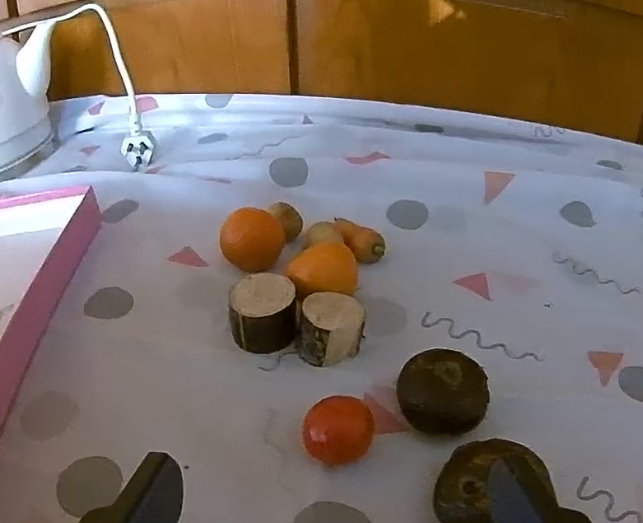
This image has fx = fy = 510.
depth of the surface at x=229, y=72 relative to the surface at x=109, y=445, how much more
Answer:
333 millimetres
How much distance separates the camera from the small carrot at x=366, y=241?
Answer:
315 millimetres
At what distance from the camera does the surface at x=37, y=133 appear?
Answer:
485 millimetres
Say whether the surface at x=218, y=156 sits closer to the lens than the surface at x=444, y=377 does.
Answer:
Nope
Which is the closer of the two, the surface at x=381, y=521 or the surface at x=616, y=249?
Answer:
The surface at x=381, y=521
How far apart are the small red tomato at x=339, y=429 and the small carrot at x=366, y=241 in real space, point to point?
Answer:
148 millimetres
